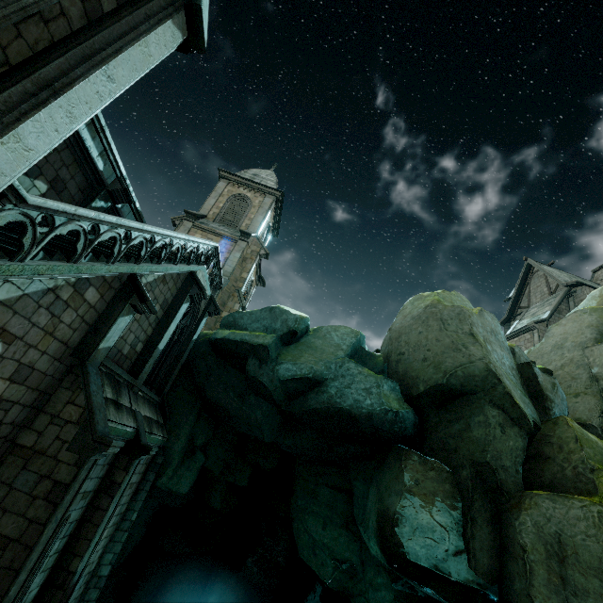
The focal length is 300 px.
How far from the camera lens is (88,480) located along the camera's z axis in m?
7.73

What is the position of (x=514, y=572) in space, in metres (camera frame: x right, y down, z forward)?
(5.02, 6.37, 7.09)

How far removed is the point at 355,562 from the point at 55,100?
595 inches

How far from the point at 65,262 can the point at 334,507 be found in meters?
13.0

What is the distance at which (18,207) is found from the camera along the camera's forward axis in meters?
4.57

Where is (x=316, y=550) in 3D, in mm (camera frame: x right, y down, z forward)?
(600, 10235, 12383)

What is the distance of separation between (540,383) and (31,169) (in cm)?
1606

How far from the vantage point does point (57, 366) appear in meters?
6.67

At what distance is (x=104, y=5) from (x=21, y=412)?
23.9 ft

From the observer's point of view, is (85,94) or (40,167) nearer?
(85,94)

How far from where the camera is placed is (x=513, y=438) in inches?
330

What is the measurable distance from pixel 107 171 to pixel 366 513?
14.1m

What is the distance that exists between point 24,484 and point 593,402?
1731cm

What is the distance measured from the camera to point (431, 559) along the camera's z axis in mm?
7680

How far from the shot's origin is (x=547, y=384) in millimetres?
10508

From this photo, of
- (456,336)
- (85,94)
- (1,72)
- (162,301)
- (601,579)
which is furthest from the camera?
(162,301)

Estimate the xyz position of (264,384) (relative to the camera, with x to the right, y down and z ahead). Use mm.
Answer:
(-1428, 3200, 11570)

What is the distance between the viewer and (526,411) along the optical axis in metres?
8.91

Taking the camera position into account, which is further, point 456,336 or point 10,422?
point 456,336

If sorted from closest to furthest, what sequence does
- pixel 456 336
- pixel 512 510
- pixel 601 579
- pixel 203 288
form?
pixel 601 579
pixel 512 510
pixel 456 336
pixel 203 288

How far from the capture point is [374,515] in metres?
9.53

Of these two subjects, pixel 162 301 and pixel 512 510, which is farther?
pixel 162 301

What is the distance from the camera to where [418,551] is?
7.78m
